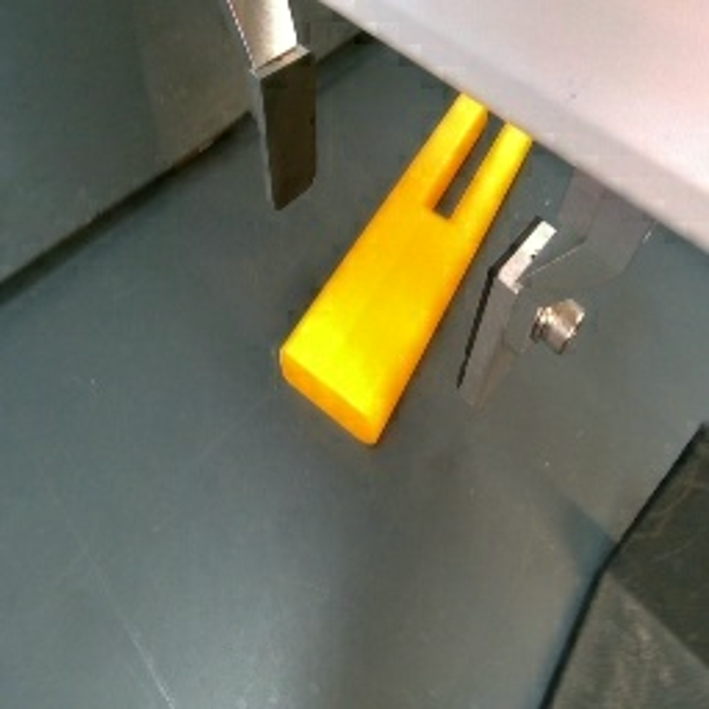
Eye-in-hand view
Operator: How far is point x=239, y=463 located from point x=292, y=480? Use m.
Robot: Around 0.018 meters, point to point.
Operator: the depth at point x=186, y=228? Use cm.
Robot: The camera is 19.1 centimeters from point x=186, y=228.
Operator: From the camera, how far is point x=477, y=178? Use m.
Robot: Roughly 0.189 meters.
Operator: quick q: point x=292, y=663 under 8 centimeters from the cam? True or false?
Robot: False
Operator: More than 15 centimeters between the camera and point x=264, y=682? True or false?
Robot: False
